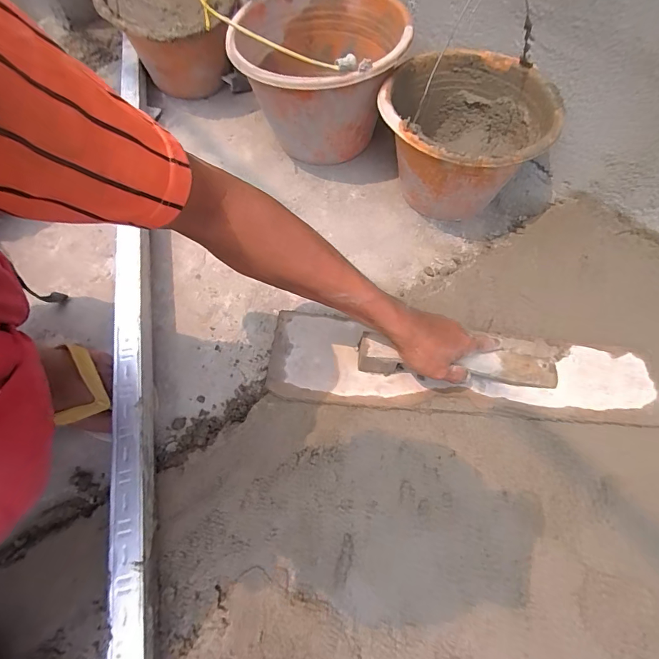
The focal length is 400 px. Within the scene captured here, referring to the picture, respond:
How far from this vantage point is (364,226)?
0.670 meters

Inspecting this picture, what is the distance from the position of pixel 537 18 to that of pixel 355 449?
0.643m

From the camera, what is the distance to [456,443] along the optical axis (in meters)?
0.485

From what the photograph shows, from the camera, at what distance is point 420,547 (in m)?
0.437

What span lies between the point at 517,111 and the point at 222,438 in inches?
25.02

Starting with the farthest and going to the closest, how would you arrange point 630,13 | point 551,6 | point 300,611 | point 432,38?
point 432,38 > point 551,6 > point 630,13 > point 300,611

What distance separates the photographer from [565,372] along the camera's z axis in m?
0.514

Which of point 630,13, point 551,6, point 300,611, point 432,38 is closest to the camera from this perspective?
point 300,611

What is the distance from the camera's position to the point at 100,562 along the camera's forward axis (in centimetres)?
43.8

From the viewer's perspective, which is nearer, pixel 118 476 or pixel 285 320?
pixel 118 476

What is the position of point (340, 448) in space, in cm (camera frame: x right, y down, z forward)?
(1.3, 13.9, 48.4)

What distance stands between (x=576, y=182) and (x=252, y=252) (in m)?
0.583

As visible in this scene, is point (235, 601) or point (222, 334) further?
point (222, 334)

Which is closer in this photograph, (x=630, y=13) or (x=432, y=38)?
(x=630, y=13)

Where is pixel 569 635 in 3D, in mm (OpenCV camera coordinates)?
(232, 294, 407)

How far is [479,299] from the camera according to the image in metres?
0.569

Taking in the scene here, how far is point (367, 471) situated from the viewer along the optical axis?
473 millimetres

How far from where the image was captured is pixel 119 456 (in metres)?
0.447

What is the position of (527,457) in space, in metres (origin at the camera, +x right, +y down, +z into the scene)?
(0.231, 0.147, 0.477)

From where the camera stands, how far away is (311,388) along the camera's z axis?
0.508 metres

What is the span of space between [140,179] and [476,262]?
0.491m

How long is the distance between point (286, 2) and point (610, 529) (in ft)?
2.874

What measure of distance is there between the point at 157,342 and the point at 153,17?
0.558 m
